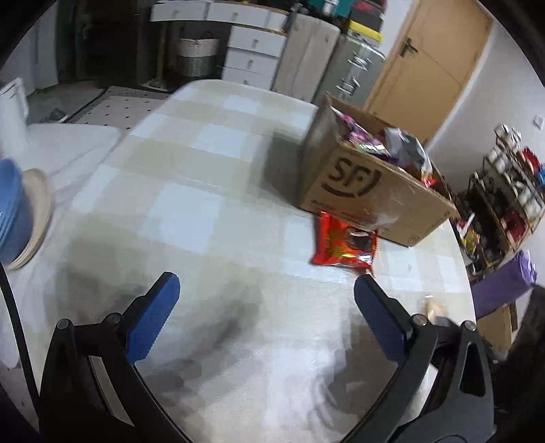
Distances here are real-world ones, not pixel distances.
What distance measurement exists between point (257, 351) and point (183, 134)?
0.959 ft

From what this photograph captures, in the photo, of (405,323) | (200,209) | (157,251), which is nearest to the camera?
(405,323)

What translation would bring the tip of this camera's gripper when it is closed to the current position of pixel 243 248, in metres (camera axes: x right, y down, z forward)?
(-0.022, -0.001, 0.068)

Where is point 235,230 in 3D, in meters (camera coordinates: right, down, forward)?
(-0.032, 0.016, 0.209)

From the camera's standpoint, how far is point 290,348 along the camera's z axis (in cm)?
15.1

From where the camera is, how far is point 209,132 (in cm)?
29.8

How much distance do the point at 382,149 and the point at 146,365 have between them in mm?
327

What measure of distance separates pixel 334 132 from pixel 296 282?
0.494ft

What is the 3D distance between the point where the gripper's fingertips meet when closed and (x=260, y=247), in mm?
74

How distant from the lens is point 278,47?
1.01m

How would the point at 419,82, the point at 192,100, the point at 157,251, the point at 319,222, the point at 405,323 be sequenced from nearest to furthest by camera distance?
the point at 405,323 < the point at 157,251 < the point at 319,222 < the point at 192,100 < the point at 419,82

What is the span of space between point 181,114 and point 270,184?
0.696 ft

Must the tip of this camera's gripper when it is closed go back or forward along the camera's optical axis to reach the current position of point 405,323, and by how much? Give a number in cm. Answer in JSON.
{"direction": "back", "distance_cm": 6.8}

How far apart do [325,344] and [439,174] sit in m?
0.28

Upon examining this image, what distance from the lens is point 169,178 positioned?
0.738 feet

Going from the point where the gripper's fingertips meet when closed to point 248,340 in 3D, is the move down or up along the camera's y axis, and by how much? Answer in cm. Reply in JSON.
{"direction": "down", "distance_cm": 6.8}

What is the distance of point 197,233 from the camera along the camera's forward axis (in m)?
0.20

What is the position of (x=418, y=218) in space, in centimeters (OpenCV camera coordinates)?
(20.0, 0.6, 22.5)

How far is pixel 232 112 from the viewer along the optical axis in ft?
1.16

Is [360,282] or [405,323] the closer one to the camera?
[405,323]

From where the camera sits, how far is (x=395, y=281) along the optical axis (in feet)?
0.72

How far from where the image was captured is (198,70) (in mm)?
1183

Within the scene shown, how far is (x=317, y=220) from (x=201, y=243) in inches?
5.34

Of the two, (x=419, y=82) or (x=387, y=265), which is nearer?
(x=387, y=265)

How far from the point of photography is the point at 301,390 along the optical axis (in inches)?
5.03

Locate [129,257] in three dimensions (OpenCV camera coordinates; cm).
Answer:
(-12.6, 4.0, 15.9)

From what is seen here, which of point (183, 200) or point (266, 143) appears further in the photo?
point (266, 143)
